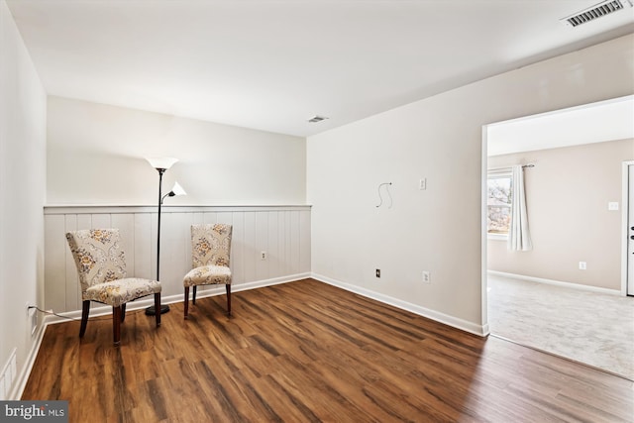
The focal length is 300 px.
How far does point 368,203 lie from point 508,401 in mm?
2544

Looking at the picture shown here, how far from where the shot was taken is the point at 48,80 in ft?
9.06

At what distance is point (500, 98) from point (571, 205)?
342cm

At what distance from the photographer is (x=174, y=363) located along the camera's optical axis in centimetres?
231

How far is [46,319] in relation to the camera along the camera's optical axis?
9.78ft

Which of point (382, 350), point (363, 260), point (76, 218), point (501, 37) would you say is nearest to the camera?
point (501, 37)

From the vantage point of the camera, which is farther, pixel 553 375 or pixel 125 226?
pixel 125 226

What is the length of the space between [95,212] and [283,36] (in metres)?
2.77

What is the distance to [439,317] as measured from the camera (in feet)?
10.3

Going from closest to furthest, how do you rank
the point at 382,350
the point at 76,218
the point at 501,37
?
1. the point at 501,37
2. the point at 382,350
3. the point at 76,218

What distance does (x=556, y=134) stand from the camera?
4184 mm

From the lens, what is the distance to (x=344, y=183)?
14.4ft

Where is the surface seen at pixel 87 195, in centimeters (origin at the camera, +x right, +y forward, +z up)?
(-255, 331, 18)

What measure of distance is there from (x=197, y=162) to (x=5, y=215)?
8.00 ft

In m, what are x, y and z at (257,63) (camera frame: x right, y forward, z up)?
(-0.50, 2.46, 1.22)

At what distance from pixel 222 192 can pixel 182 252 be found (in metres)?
0.97

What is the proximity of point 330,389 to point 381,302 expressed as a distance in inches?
75.0

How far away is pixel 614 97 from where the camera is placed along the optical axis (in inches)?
81.0

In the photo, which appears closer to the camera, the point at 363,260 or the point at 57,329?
the point at 57,329

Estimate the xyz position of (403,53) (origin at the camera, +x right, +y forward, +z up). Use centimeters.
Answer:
(67, 231, 122)

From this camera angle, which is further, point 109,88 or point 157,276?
point 157,276

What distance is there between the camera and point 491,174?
587 centimetres

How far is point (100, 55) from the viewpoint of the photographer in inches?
91.4
